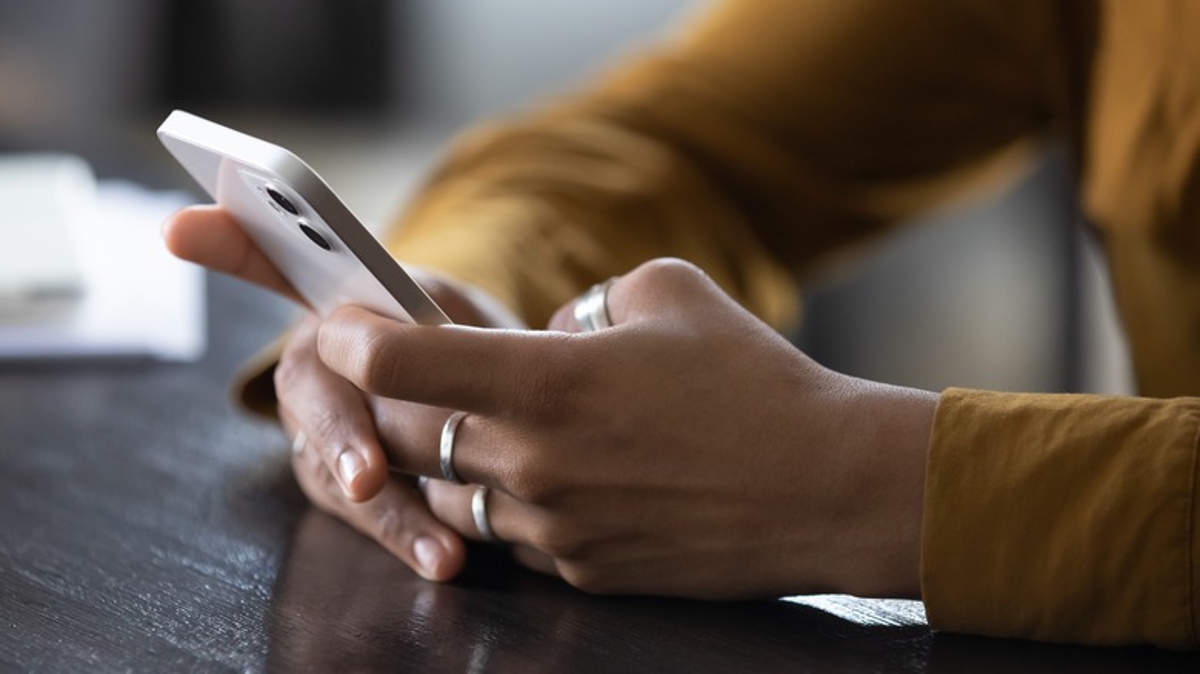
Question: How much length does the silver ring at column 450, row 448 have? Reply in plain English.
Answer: Judging from the image, the silver ring at column 450, row 448 is about 1.9 centimetres long.

